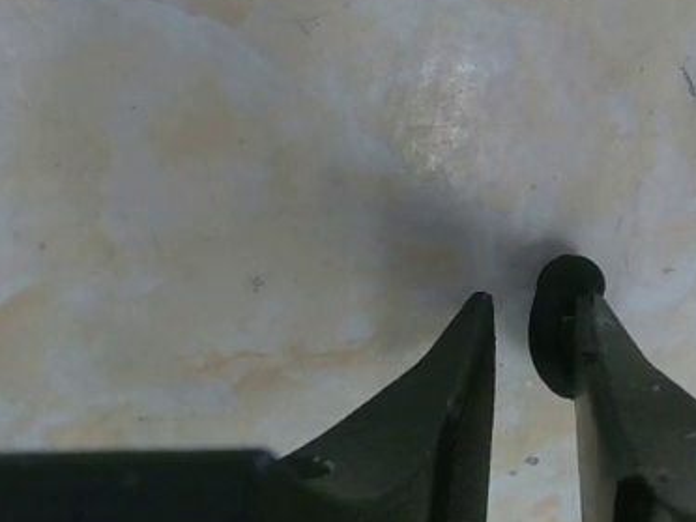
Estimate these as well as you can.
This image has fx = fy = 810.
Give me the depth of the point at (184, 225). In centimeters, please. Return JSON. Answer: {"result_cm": 13.9}
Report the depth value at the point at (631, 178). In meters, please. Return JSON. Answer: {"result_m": 0.152}
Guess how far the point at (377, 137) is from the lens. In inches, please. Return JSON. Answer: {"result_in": 5.5}
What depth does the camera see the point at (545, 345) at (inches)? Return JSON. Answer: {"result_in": 6.1}
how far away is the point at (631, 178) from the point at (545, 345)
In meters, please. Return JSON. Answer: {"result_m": 0.037}
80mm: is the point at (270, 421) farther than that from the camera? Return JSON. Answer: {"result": true}
